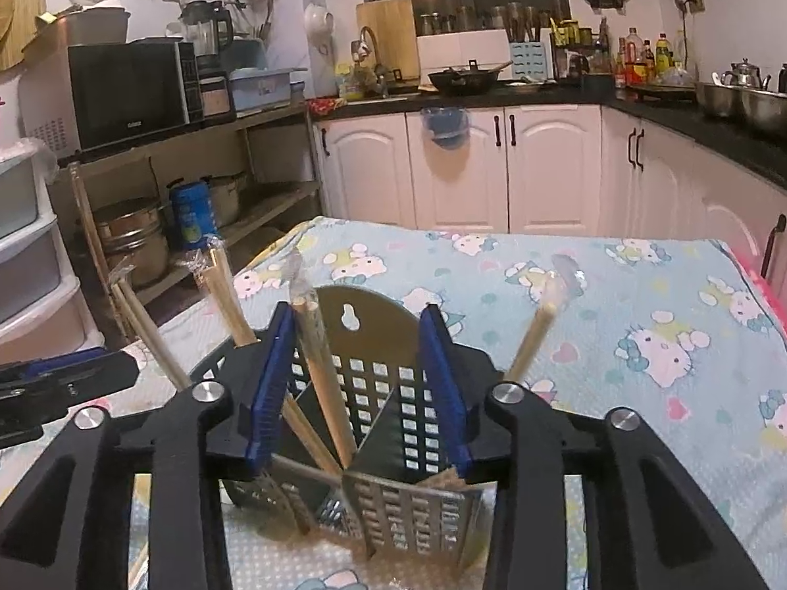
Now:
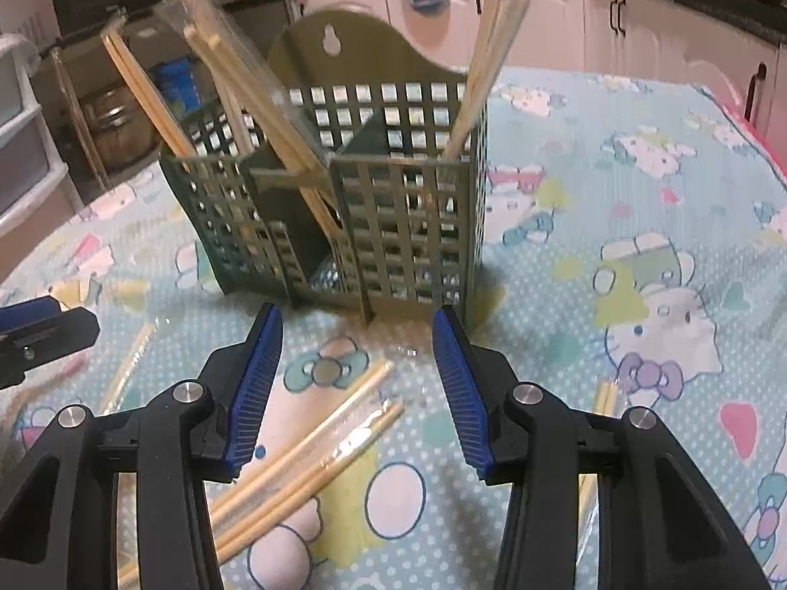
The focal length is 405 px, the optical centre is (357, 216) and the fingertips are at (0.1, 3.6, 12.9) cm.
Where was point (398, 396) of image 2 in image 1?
out of view
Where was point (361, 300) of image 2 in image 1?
[364, 545]
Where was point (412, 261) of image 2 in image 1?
[412, 513]
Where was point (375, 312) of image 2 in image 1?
[376, 549]
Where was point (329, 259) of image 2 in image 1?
[332, 497]
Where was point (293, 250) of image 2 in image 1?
[299, 494]
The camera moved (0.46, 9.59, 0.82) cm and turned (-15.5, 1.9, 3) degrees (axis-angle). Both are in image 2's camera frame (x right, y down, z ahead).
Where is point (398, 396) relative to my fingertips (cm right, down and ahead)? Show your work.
Same point in image 1: out of view, so can't triangulate
Estimated depth ≈ 18.6 cm
Right of the camera ≈ 2.0 cm
Down from the camera ≈ 8.9 cm
From the fingertips = (right, down, depth) - fingertips = (2.0, 8.9, 18.6) - (0.1, 3.6, 12.9) = (1.9, 5.3, 5.7) cm
Would the fingertips close on that exact spot? no
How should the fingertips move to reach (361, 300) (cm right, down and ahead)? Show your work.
Same point in image 1: (364, 545)
Lens distortion: too large to triangulate
Estimated depth ≈ 22.2 cm
Right of the camera = (x - centre x) * depth / focal length = (361 - 357) * 22.2 / 405 = 0.2 cm
Down from the camera = (y - centre y) * depth / focal length = (300 - 216) * 22.2 / 405 = 4.6 cm
From the fingertips = (right, down, depth) - fingertips = (0.2, 4.6, 22.2) - (0.1, 3.6, 12.9) = (0.1, 1.0, 9.3) cm
Would the fingertips close on that exact spot? no
